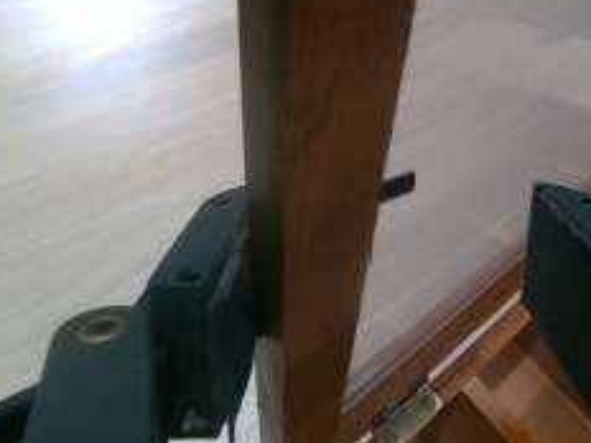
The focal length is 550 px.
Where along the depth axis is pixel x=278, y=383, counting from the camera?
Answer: 9.2 centimetres
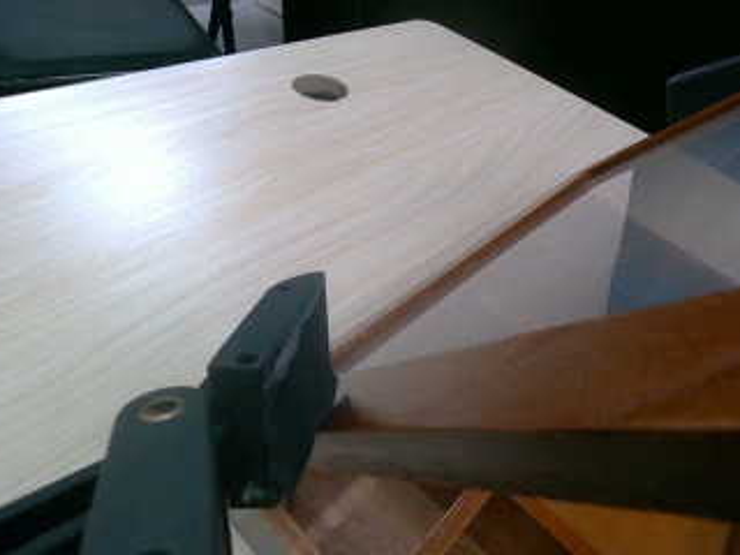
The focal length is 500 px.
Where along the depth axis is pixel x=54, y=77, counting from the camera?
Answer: 86.3 centimetres
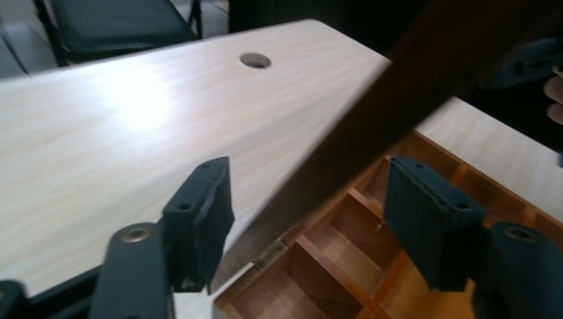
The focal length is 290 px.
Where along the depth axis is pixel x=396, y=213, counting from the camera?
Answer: 8.9 centimetres
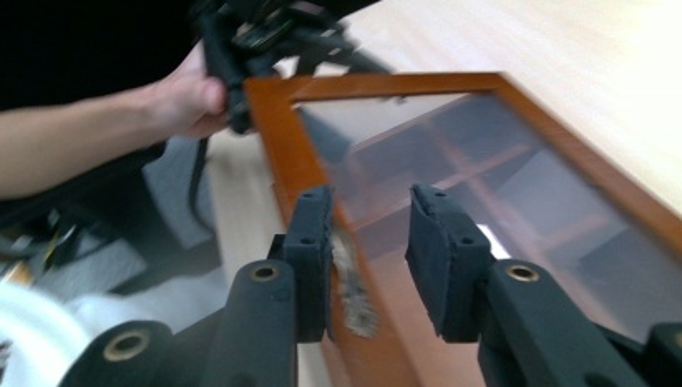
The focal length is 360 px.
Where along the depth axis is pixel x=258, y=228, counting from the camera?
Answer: 33.0 centimetres
